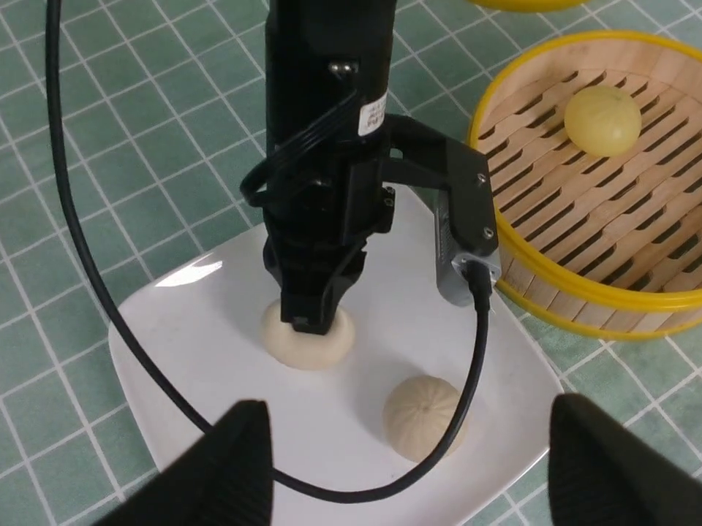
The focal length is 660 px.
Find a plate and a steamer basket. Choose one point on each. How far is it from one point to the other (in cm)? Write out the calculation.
Plate: pixel (194, 311), depth ≈ 46.7 cm
Steamer basket: pixel (643, 231), depth ≈ 47.8 cm
Offset in the image plane ≈ 32.4 cm
Depth offset = 47.8 − 46.7 = 1.1 cm
Straight-line distance = √(offset in the image plane² + depth offset²) = √(32.4² + 1.1²) = 32.4 cm
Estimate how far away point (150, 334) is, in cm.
45.8
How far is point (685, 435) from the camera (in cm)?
44.0
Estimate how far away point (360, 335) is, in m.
0.462
